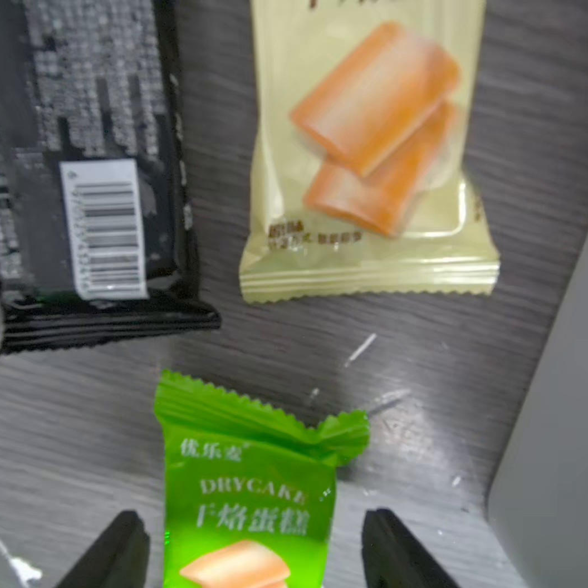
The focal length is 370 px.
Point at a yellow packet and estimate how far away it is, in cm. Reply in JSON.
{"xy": [369, 219], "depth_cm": 7.4}
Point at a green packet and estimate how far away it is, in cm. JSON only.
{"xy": [250, 467], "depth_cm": 8.7}
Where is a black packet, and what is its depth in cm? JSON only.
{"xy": [65, 68], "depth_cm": 6.9}
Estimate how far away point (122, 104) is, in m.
0.071
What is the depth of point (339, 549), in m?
0.114
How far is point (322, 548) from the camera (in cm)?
9.0
